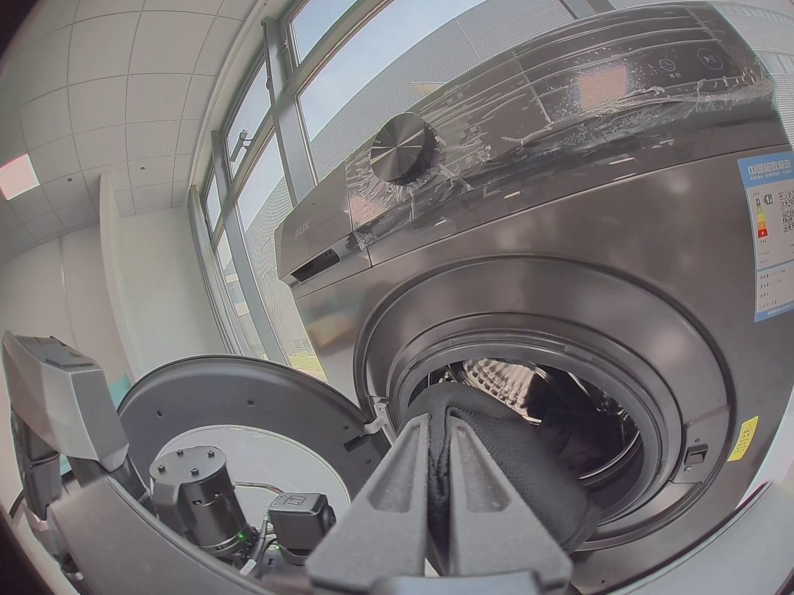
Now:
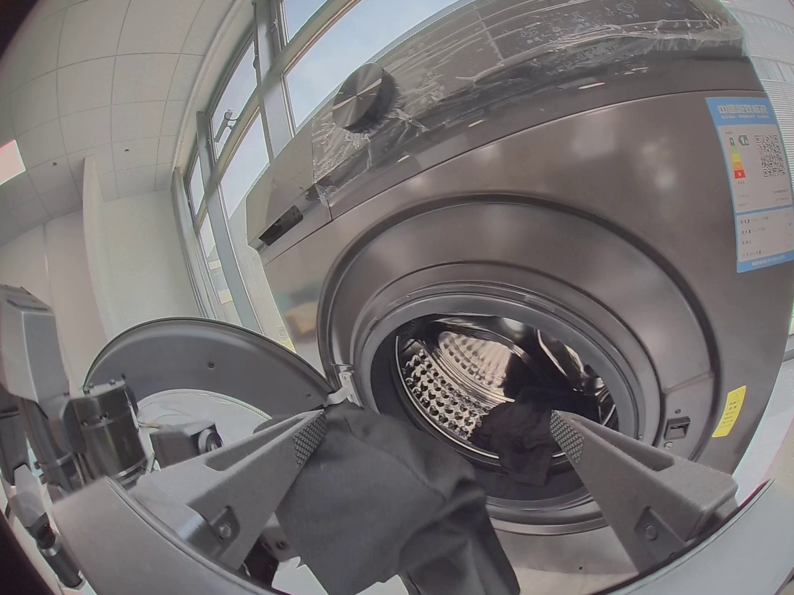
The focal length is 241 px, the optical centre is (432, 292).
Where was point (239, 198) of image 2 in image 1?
[255, 215]
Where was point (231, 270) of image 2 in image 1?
[248, 283]
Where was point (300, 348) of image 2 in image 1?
[333, 378]
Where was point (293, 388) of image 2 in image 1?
[330, 421]
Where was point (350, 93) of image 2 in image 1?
[388, 143]
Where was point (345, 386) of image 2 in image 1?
[380, 416]
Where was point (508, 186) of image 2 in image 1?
[549, 247]
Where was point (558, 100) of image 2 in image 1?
[599, 166]
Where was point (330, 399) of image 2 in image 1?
[366, 429]
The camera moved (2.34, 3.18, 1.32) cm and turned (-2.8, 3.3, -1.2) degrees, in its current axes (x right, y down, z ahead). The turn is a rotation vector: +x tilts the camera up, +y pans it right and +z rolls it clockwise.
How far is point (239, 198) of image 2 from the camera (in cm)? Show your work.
In image 1: (255, 215)
Lens distortion: too large to triangulate
Depth by eye: about 160.5 cm
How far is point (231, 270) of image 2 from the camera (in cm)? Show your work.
In image 1: (248, 283)
Lens distortion: too large to triangulate
Depth by eye: about 188.5 cm
